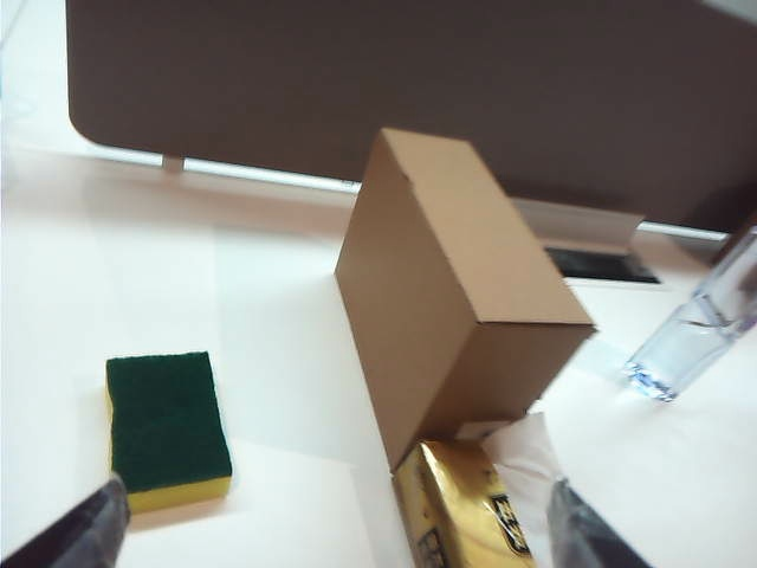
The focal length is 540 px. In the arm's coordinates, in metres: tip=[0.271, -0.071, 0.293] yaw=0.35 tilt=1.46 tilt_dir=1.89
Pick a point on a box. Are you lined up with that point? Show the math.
Box: pixel (457, 285)
Where the gripper would land if it went straight down: below the image
Error right in the image ≈ 0.078 m
Error up in the image ≈ 0.220 m
Image right, in the arm's axes = (cos(yaw), sin(yaw)) = (cos(0.35), sin(0.35)) = (0.939, 0.343)
Image up, in the arm's axes = (-sin(yaw), cos(yaw)) = (-0.343, 0.939)
Move = error right * image right + error up * image up = 0.078 * (0.939, 0.343) + 0.220 * (-0.343, 0.939) = (-0.002, 0.233) m
New position = tip + move = (0.271, -0.071) + (-0.002, 0.233) = (0.269, 0.162) m
Distance to move = sqrt((-0.002)^2 + 0.233^2) = 0.233 m
Lined up (within 0.02 m)? 0.233 >= 0.02, so no
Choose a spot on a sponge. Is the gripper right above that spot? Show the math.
Sponge: pixel (168, 427)
Where the gripper would land if it went straight down: below the image
Error right in the image ≈ -0.078 m
Error up in the image ≈ 0.178 m
Image right, in the arm's axes = (cos(yaw), sin(yaw)) = (cos(0.35), sin(0.35)) = (0.939, 0.343)
Image up, in the arm's axes = (-sin(yaw), cos(yaw)) = (-0.343, 0.939)
Move = error right * image right + error up * image up = -0.078 * (0.939, 0.343) + 0.178 * (-0.343, 0.939) = (-0.134, 0.140) m
New position = tip + move = (0.271, -0.071) + (-0.134, 0.140) = (0.137, 0.069) m
Distance to move = sqrt((-0.134)^2 + 0.140^2) = 0.194 m
Lined up (within 0.02 m)? 0.194 >= 0.02, so no
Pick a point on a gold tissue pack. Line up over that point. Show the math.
Gold tissue pack: pixel (461, 516)
Where the gripper would land if it went straight down: below the image
Error right in the image ≈ 0.118 m
Error up in the image ≈ 0.141 m
Image right, in the arm's axes = (cos(yaw), sin(yaw)) = (cos(0.35), sin(0.35)) = (0.939, 0.343)
Image up, in the arm's axes = (-sin(yaw), cos(yaw)) = (-0.343, 0.939)
Move = error right * image right + error up * image up = 0.118 * (0.939, 0.343) + 0.141 * (-0.343, 0.939) = (0.062, 0.173) m
New position = tip + move = (0.271, -0.071) + (0.062, 0.173) = (0.333, 0.102) m
Distance to move = sqrt(0.062^2 + 0.173^2) = 0.184 m
Lined up already (within 0.02 m)? 0.184 >= 0.02, so no
